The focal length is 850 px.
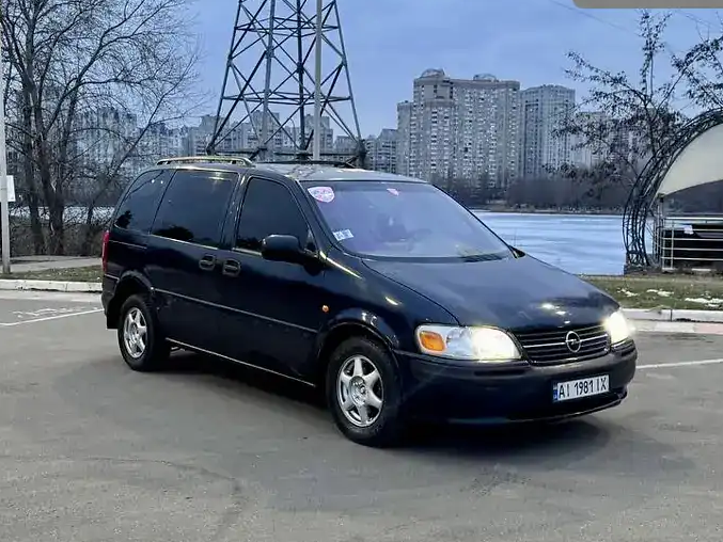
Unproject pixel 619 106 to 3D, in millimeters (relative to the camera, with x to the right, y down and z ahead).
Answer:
(9432, -6024, 31102)

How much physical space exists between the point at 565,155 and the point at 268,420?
27.6 metres

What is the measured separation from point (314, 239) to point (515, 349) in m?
1.70

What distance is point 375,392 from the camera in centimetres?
543

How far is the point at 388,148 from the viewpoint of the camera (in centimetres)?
2628

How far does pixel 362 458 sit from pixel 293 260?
1.54 m

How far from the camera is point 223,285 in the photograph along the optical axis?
6.62 metres

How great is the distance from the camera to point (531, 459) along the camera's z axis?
5.25 meters

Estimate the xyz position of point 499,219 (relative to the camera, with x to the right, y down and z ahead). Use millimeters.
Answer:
(3258, -1226, 20149)

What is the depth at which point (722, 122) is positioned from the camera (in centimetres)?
2201

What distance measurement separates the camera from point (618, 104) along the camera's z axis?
31.1m

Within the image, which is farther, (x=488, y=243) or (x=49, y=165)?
(x=49, y=165)

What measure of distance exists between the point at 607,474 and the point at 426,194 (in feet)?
9.43

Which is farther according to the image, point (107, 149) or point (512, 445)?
point (107, 149)

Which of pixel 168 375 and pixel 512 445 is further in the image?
pixel 168 375

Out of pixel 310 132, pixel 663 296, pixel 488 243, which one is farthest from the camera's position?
pixel 310 132

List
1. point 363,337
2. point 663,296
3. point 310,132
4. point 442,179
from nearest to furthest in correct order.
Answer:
1. point 363,337
2. point 663,296
3. point 442,179
4. point 310,132

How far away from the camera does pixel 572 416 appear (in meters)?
5.42

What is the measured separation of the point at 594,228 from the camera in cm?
3978

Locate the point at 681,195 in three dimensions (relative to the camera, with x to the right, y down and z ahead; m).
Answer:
(8.82, -2.07, 23.52)

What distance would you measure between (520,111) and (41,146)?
725 inches

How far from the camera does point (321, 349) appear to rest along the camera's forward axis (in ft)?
18.9

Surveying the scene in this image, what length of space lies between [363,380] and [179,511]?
1.58 m
